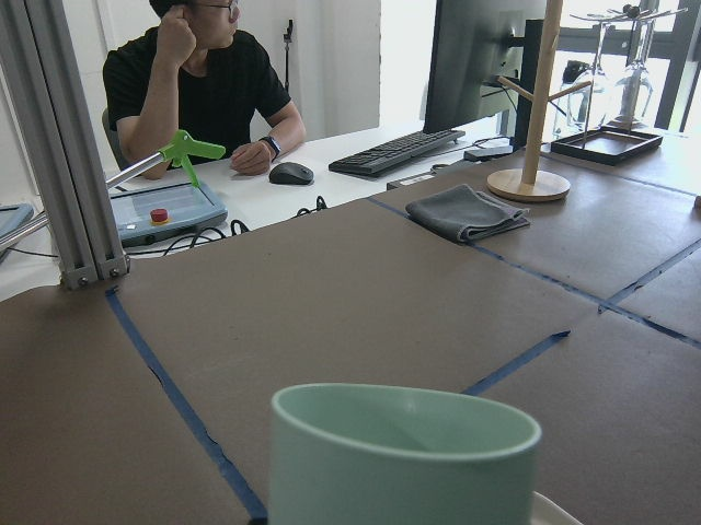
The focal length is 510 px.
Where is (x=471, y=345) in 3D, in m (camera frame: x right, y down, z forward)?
(0.110, 0.073, 0.466)

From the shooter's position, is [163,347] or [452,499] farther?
[163,347]

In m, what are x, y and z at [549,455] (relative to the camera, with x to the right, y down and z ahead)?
(0.137, 0.132, 0.352)

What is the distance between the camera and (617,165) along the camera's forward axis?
0.944m

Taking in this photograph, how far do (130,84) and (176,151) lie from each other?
359 mm

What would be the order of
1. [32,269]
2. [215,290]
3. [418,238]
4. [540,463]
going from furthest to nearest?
[32,269], [418,238], [215,290], [540,463]

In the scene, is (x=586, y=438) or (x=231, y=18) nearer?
(x=586, y=438)

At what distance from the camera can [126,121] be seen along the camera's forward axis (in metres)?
1.190

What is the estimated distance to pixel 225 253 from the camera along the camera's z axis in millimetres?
641

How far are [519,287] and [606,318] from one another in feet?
0.301

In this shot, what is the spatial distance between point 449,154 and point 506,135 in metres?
0.170

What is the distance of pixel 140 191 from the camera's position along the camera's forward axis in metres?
1.036

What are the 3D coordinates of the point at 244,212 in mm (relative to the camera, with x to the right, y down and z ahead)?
(-212, -105, 1015)

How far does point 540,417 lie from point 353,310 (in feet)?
0.683

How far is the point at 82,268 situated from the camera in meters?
0.554

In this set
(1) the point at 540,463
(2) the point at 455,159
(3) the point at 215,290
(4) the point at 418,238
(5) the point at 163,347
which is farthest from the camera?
(2) the point at 455,159

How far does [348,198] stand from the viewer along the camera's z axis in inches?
42.51

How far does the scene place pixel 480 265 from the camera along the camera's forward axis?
1.985 ft

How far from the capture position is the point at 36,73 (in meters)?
0.463

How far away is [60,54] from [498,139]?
1134 millimetres

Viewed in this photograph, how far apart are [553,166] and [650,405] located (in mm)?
637

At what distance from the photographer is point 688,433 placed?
36.8 centimetres

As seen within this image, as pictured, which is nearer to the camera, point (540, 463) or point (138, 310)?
point (540, 463)
